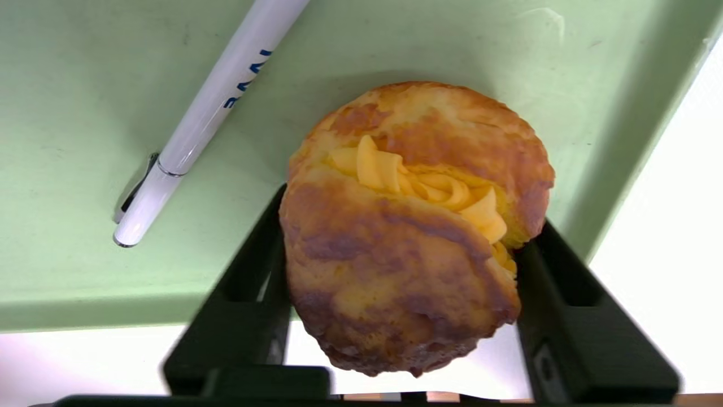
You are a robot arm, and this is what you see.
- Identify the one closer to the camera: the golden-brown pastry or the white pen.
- The golden-brown pastry
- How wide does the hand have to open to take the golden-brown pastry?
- 5.7 cm
